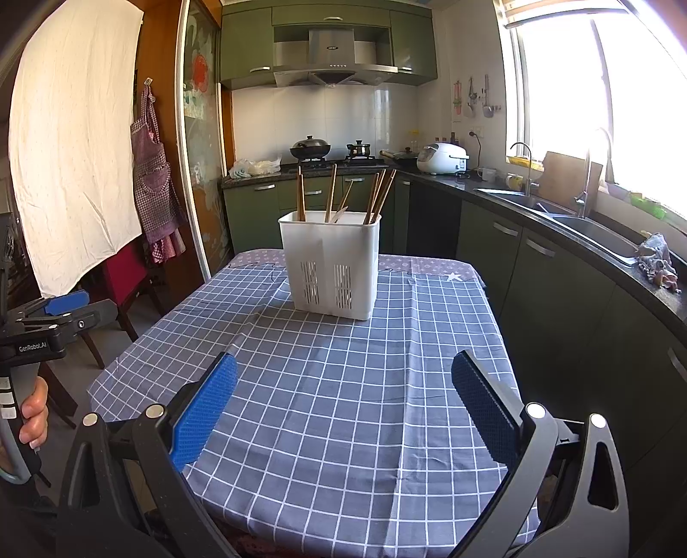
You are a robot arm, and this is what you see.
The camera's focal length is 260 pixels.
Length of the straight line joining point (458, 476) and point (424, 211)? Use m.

I get 1.481 metres.

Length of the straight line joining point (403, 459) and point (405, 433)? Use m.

I get 0.031 metres.

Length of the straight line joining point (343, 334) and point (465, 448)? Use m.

I get 0.237 metres.

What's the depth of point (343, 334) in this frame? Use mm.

390 millimetres.

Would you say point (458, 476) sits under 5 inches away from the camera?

no

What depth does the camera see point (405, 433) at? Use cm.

That's 23.9 centimetres.

